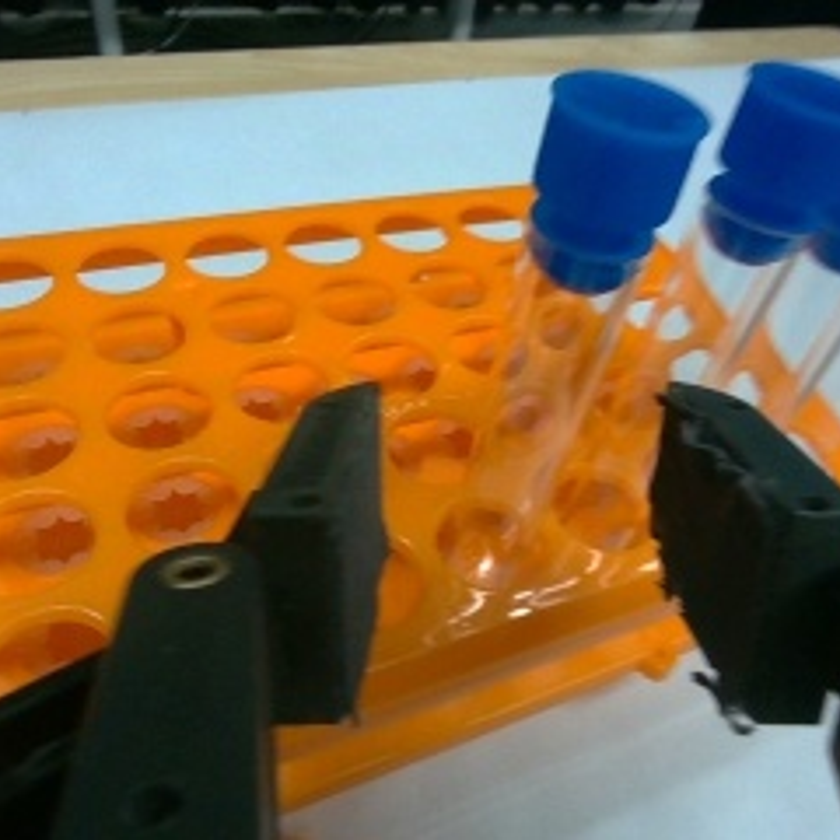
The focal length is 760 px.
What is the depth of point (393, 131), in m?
0.331
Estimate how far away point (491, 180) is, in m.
0.313
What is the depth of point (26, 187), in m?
0.263
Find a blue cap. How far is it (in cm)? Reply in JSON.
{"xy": [624, 127], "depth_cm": 7.1}
